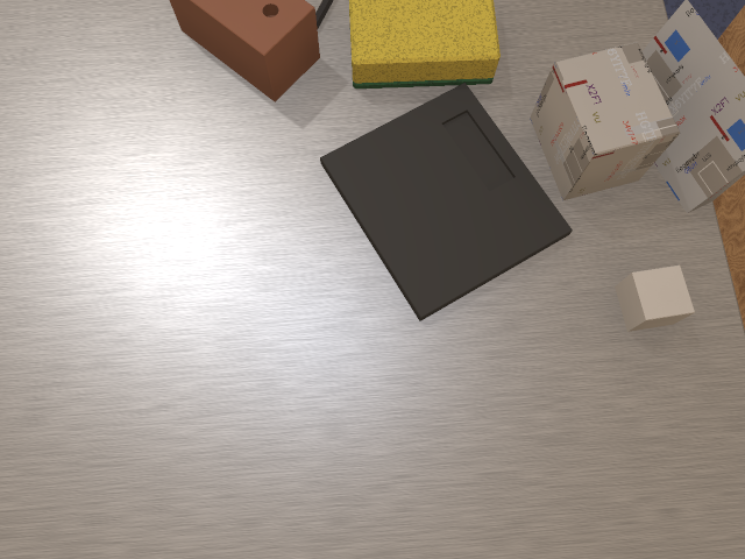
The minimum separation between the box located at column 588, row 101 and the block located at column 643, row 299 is 0.063 m.
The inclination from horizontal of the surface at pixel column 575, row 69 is 0°.
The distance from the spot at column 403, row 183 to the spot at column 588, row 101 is 0.119 m.
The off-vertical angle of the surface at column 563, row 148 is 0°.
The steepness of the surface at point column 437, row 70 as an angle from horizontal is 90°.
